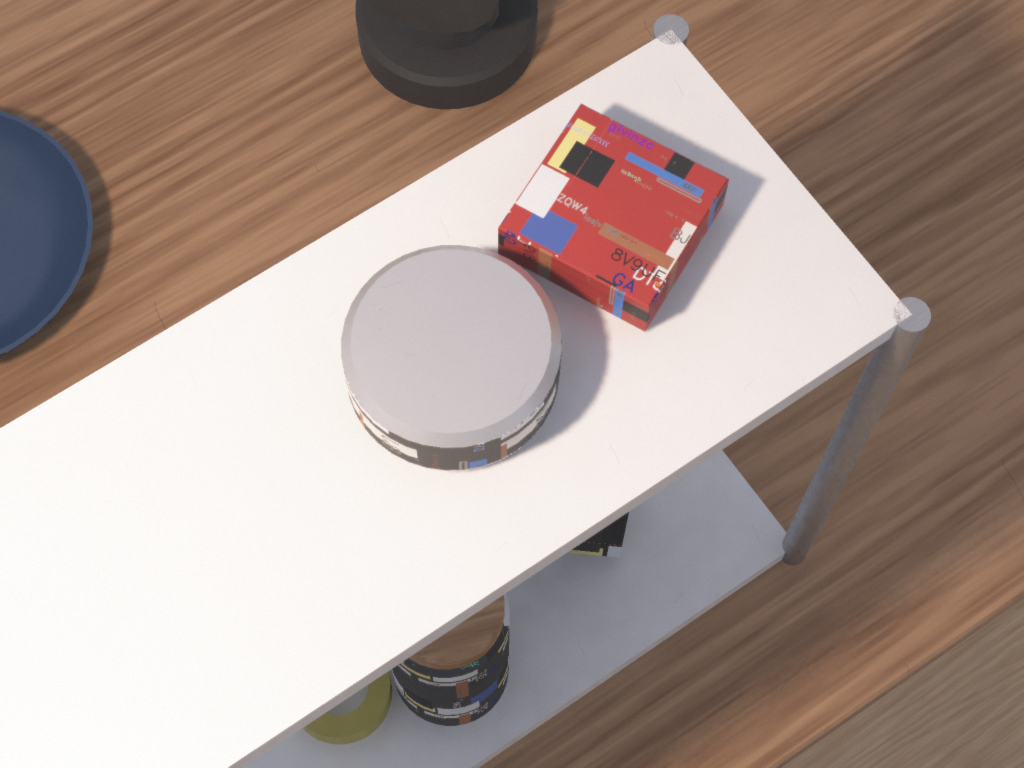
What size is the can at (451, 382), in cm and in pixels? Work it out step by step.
Physical size ≈ 8.8 cm
Edge pixels: (451, 245), (451, 470)
Size in the image = 470 - 245 = 225 px
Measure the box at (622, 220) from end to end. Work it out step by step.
Physical size ≈ 7.1 cm
Edge pixels: (534, 174), (690, 257)
Size in the image = √((690 - 534)² + (257 - 174)²) = 177 px
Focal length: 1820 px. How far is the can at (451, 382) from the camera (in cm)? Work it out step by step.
Depth = focal length × physical size / size in the image = 1820 × 8.8 / 225 = 71.2 cm
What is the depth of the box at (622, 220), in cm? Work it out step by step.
Depth = focal length × physical size / size in the image = 1820 × 7.1 / 177 = 73.0 cm
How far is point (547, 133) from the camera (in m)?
0.772
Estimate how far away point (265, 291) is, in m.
0.743
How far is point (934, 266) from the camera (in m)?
1.114
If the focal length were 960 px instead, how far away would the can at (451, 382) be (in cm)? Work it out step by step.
Depth = focal length × physical size / size in the image = 960 × 8.8 / 225 = 37.5 cm
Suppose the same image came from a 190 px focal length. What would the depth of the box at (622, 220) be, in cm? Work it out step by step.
Depth = focal length × physical size / size in the image = 190 × 7.1 / 177 = 7.6 cm
